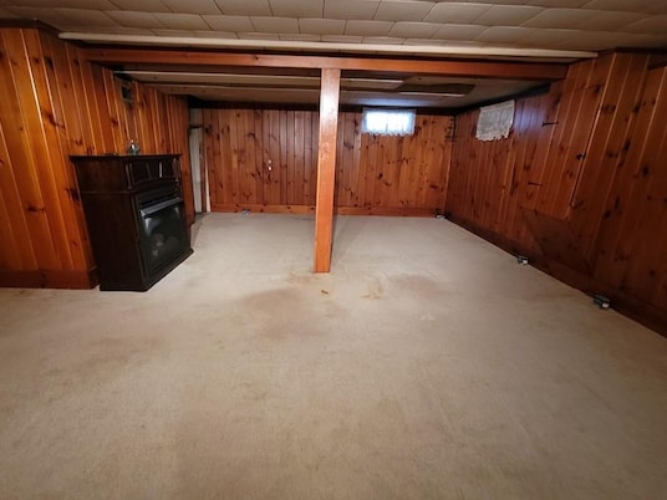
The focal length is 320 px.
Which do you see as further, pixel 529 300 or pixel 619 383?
pixel 529 300

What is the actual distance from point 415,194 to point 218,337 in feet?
16.6

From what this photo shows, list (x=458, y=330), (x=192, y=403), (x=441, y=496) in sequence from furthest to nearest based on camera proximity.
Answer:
1. (x=458, y=330)
2. (x=192, y=403)
3. (x=441, y=496)

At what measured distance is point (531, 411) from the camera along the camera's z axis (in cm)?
159

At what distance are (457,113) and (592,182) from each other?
135 inches

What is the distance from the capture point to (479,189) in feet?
16.7

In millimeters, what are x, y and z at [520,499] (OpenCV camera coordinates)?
(675, 907, 1169)

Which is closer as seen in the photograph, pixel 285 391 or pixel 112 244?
pixel 285 391

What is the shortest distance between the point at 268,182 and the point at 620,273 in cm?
503

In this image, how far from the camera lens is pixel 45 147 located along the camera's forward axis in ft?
7.88

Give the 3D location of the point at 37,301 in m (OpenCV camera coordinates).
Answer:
(-2.35, 0.41, 2.41)

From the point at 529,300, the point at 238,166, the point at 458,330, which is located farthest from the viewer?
the point at 238,166

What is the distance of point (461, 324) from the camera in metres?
2.40

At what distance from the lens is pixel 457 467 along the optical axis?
4.19 feet

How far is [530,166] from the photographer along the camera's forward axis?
385 cm

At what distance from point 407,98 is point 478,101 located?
1.18 meters

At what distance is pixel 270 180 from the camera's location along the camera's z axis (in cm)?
596

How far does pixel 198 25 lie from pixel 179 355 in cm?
227

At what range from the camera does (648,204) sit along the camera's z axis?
2570 millimetres

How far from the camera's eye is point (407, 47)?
8.75ft

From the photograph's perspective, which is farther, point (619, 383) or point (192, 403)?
point (619, 383)

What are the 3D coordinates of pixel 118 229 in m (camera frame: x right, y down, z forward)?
(-1.78, -0.17, 2.56)

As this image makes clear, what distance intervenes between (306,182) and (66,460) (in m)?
5.29
